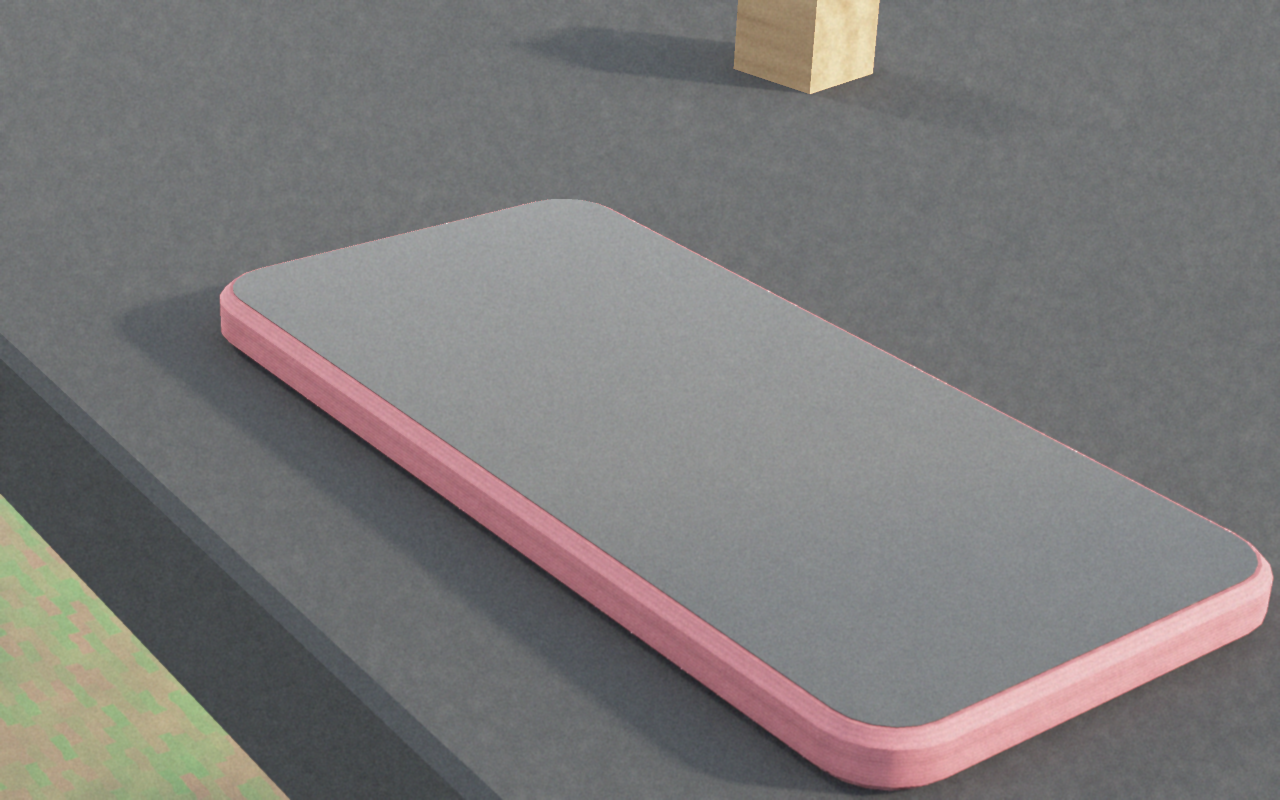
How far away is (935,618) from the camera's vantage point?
0.901 feet

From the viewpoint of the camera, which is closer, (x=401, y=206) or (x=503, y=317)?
(x=503, y=317)

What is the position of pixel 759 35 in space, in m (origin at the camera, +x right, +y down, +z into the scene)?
(0.025, -0.075, 0.476)

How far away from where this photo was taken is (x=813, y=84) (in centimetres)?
47.1

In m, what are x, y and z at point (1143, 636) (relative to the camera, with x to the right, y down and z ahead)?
(0.060, 0.028, 0.274)

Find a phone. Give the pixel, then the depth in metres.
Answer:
(753,485), 0.302 metres

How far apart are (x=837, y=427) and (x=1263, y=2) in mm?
275

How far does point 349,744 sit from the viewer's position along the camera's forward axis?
10.93 inches

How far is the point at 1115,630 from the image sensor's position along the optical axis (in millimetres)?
274

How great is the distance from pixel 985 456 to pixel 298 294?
0.109 m

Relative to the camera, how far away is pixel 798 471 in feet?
1.006

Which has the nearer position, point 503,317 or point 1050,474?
point 1050,474

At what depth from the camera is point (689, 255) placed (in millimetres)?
371

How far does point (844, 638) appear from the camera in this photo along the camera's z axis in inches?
10.62

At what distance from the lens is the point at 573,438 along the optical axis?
0.312 m

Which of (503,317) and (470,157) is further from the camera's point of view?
(470,157)

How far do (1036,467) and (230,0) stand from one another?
26.6cm

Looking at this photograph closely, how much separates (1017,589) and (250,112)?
22.0 cm
